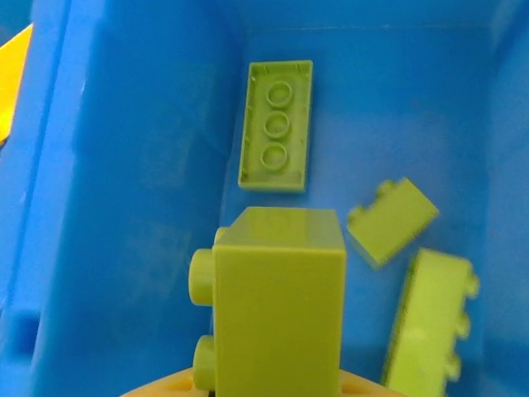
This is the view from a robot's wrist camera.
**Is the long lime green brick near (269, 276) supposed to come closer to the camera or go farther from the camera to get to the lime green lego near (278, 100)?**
Farther.

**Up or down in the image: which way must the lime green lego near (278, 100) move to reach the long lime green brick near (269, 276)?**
Down.

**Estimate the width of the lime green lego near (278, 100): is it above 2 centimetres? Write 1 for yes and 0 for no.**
1

